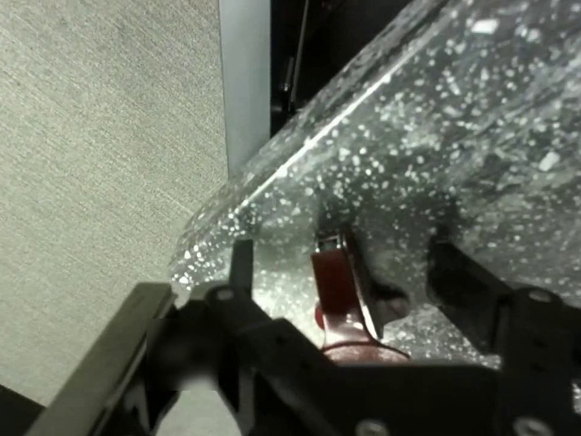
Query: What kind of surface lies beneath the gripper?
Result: It is a shiny, dark grey counter with pale speckles.
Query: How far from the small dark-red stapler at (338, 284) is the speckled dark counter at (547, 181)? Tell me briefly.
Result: Straight-line distance, the speckled dark counter at (547, 181) to the small dark-red stapler at (338, 284): 74 millimeters.
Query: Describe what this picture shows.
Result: A black gripper is positioned over a small dark-red object with shiny metal parts on a speckled grey counter, with a pale beige surface to the left.
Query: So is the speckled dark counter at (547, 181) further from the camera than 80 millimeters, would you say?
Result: yes
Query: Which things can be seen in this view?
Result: black gripper, dark-red and metal object, speckled counter, pale beige surface
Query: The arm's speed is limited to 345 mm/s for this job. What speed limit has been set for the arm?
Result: The arm's speed limit is 345 mm/s.
